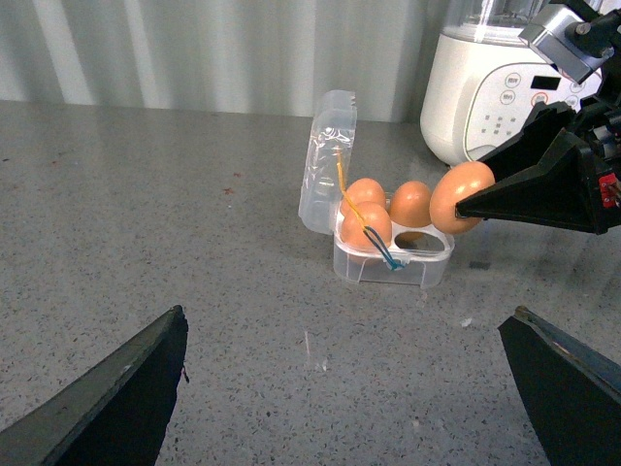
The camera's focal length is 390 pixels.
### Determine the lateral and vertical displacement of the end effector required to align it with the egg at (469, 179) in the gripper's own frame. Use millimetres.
right 103, down 29

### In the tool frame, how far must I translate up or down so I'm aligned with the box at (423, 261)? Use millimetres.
down 101

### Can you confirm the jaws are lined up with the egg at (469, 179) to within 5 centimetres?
No

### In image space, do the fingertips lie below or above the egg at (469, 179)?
Below

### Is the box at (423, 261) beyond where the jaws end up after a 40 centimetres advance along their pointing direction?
No

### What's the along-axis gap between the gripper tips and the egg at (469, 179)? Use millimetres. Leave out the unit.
176

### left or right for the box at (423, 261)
right

